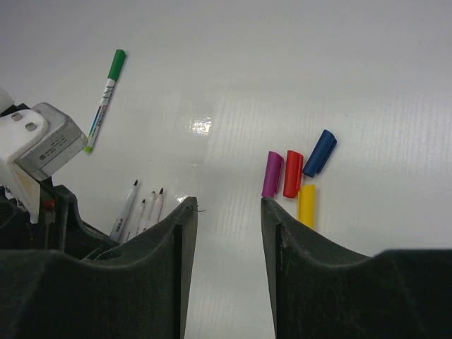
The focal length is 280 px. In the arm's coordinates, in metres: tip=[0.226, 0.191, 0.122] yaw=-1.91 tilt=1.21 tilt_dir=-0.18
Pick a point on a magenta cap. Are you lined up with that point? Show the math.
Magenta cap: at (275, 162)
Spot straight below the gripper: (279, 222)
Gap right in the picture ≈ 0.003 m
Gap up in the picture ≈ 0.052 m
Picture right, in the arm's axes = (cos(yaw), sin(yaw)) = (cos(-1.91), sin(-1.91)) = (-0.333, -0.943)
Picture up, in the arm's axes = (-sin(yaw), cos(yaw)) = (0.943, -0.333)
Move = gap right × picture right + gap up × picture up = 0.003 × (-0.333, -0.943) + 0.052 × (0.943, -0.333) = (0.048, -0.020) m
Goal = tip + move = (0.226, 0.191) + (0.048, -0.020) = (0.274, 0.171) m
Distance to move = √(0.048² + (-0.020)²) = 0.052 m
Lined up (within 0.02 m)? 0.052 ≥ 0.02, so no
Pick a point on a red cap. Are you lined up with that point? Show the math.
Red cap: at (294, 165)
Spot straight below the gripper: (279, 222)
Gap right in the picture ≈ 0.018 m
Gap up in the picture ≈ 0.047 m
Picture right, in the arm's axes = (cos(yaw), sin(yaw)) = (cos(-1.91), sin(-1.91)) = (-0.333, -0.943)
Picture up, in the arm's axes = (-sin(yaw), cos(yaw)) = (0.943, -0.333)
Move = gap right × picture right + gap up × picture up = 0.018 × (-0.333, -0.943) + 0.047 × (0.943, -0.333) = (0.038, -0.033) m
Goal = tip + move = (0.226, 0.191) + (0.038, -0.033) = (0.264, 0.158) m
Distance to move = √(0.038² + (-0.033)²) = 0.050 m
Lined up (within 0.02 m)? 0.050 ≥ 0.02, so no
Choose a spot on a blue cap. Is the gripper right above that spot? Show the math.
Blue cap: at (327, 143)
Spot straight below the gripper: (279, 222)
Gap right in the picture ≈ 0.048 m
Gap up in the picture ≈ 0.063 m
Picture right, in the arm's axes = (cos(yaw), sin(yaw)) = (cos(-1.91), sin(-1.91)) = (-0.333, -0.943)
Picture up, in the arm's axes = (-sin(yaw), cos(yaw)) = (0.943, -0.333)
Move = gap right × picture right + gap up × picture up = 0.048 × (-0.333, -0.943) + 0.063 × (0.943, -0.333) = (0.043, -0.066) m
Goal = tip + move = (0.226, 0.191) + (0.043, -0.066) = (0.269, 0.125) m
Distance to move = √(0.043² + (-0.066)²) = 0.079 m
Lined up (within 0.02 m)? 0.079 ≥ 0.02, so no
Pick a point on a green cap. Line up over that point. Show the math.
Green cap: at (120, 56)
Spot straight below the gripper: (279, 222)
Gap right in the picture ≈ -0.194 m
Gap up in the picture ≈ 0.224 m
Picture right, in the arm's axes = (cos(yaw), sin(yaw)) = (cos(-1.91), sin(-1.91)) = (-0.333, -0.943)
Picture up, in the arm's axes = (-sin(yaw), cos(yaw)) = (0.943, -0.333)
Move = gap right × picture right + gap up × picture up = -0.194 × (-0.333, -0.943) + 0.224 × (0.943, -0.333) = (0.276, 0.108) m
Goal = tip + move = (0.226, 0.191) + (0.276, 0.108) = (0.502, 0.299) m
Distance to move = √(0.276² + 0.108²) = 0.296 m
Lined up to begin with (within 0.02 m)? 0.296 ≥ 0.02, so no
